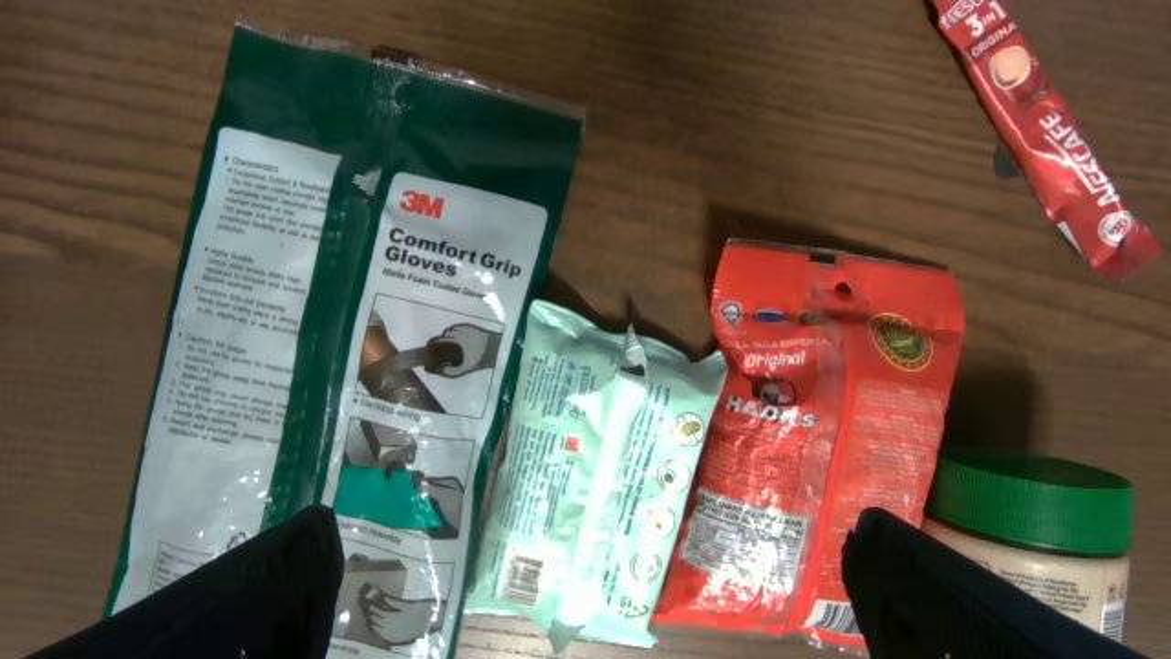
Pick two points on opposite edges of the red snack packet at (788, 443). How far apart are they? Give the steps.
Physical size ≈ 8.9 cm
Edge pixels: (709, 430), (933, 469)
Size in pixels = √((933 − 709)² + (469 − 430)²) = 227 px
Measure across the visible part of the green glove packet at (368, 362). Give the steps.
Physical size ≈ 13.1 cm
Edge pixels: (171, 318), (508, 393)
Size in pixels = √((508 − 171)² + (393 − 318)²) = 345 px
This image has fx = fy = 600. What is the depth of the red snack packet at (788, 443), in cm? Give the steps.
Distance from the camera = focal length × physical size / size in pixels = 600 × 8.9 / 227 = 23.5 cm
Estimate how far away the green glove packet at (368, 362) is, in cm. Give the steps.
Distance from the camera = focal length × physical size / size in pixels = 600 × 13.1 / 345 = 22.8 cm
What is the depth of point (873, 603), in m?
0.09
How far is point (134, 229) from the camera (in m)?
0.23
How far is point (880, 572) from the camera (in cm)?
8.5
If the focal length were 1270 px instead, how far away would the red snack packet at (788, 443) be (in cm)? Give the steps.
Distance from the camera = focal length × physical size / size in pixels = 1270 × 8.9 / 227 = 49.8 cm
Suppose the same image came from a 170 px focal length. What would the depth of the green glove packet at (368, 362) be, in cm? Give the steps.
Distance from the camera = focal length × physical size / size in pixels = 170 × 13.1 / 345 = 6.5 cm
